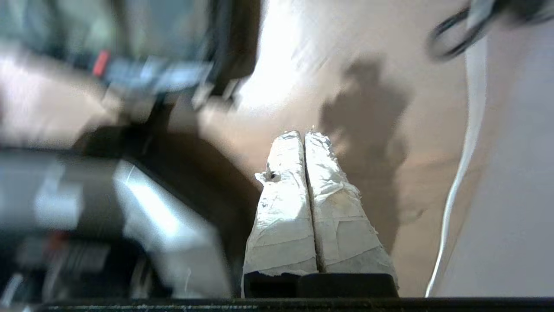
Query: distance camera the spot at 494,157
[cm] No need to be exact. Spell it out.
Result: fifty-seven centimetres
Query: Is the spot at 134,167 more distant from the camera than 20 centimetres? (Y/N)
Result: Y
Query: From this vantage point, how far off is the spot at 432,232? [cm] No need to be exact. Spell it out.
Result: sixty-six centimetres
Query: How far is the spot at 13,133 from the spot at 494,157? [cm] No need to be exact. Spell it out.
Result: one hundred five centimetres
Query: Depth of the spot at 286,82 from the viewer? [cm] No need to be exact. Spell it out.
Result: fifty-five centimetres
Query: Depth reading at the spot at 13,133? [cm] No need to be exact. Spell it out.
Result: sixty-three centimetres
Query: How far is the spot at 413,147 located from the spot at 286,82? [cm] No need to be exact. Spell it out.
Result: thirty centimetres
